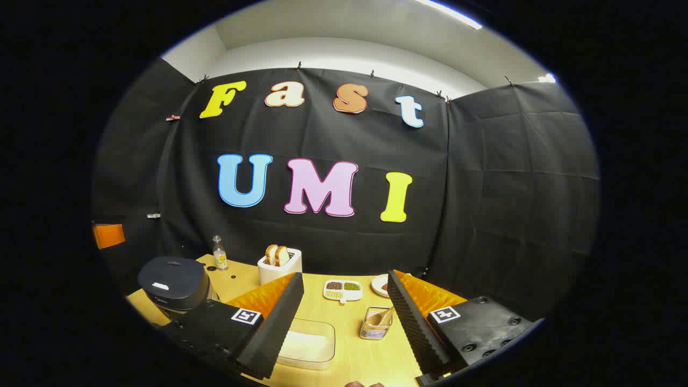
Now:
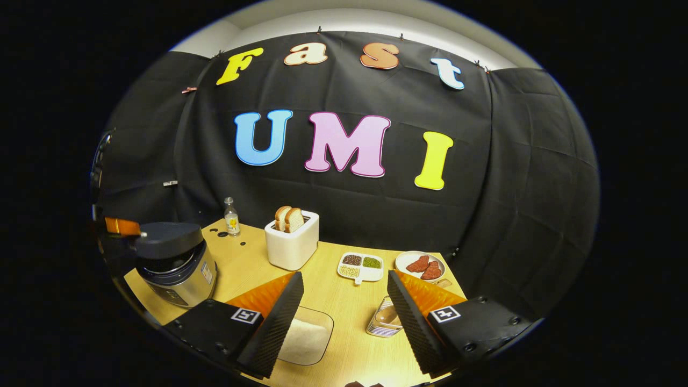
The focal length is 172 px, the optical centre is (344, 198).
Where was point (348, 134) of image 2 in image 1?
[322, 180]
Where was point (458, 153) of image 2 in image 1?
[417, 188]
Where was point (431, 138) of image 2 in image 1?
[393, 178]
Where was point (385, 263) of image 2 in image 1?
[363, 286]
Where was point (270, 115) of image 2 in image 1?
[251, 158]
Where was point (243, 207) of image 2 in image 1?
[228, 245]
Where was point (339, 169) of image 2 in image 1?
[315, 210]
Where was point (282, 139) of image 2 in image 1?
[263, 183]
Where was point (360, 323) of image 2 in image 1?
[353, 331]
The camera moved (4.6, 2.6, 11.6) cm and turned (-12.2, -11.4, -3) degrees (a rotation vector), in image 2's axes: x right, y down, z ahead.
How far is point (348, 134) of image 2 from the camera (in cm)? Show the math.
Match in image 1: (322, 180)
Lens distortion: too large to triangulate
Estimated depth ≈ 70.6 cm
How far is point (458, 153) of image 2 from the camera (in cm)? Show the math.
Match in image 1: (417, 188)
Lens distortion: too large to triangulate
Estimated depth ≈ 70.3 cm
